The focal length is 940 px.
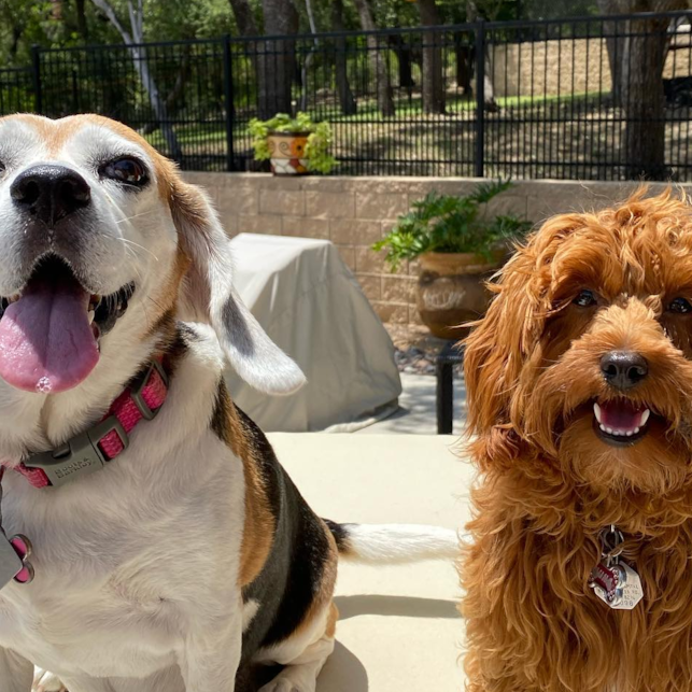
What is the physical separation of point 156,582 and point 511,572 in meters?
0.65

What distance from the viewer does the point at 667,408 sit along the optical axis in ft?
4.86

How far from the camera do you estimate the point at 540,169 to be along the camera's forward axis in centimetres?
990

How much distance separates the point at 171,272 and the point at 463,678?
4.44 ft

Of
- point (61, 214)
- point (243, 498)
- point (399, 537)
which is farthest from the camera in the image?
point (399, 537)

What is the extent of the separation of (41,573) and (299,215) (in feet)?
29.9

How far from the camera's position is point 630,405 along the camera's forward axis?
154cm

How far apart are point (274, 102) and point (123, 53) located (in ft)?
7.99

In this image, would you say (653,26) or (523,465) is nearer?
(523,465)

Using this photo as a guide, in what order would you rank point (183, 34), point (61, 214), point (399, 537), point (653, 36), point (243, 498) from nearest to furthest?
point (61, 214), point (243, 498), point (399, 537), point (653, 36), point (183, 34)

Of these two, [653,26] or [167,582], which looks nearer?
[167,582]

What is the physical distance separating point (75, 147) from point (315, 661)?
139 cm

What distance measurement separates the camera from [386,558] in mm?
2693

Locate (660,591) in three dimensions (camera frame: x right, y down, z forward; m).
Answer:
(0.55, 0.43, 1.70)

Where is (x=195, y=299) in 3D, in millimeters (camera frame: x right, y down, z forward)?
(-327, -101, 2027)

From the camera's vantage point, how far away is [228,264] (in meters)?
1.95

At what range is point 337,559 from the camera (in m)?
2.55

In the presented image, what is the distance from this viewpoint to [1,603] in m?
1.79

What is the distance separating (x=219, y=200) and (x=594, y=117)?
4.44 m

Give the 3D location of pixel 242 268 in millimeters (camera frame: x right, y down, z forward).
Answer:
(-678, -509, 6114)

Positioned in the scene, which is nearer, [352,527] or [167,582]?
[167,582]

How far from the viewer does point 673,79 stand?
11803 millimetres

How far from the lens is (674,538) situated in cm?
167
